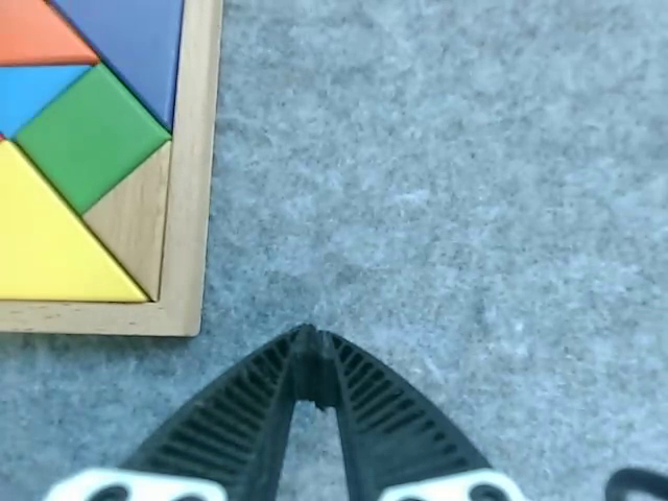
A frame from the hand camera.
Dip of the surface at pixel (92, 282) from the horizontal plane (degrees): 3
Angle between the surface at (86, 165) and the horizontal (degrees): 1
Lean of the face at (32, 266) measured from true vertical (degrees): 88
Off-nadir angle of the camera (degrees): 10
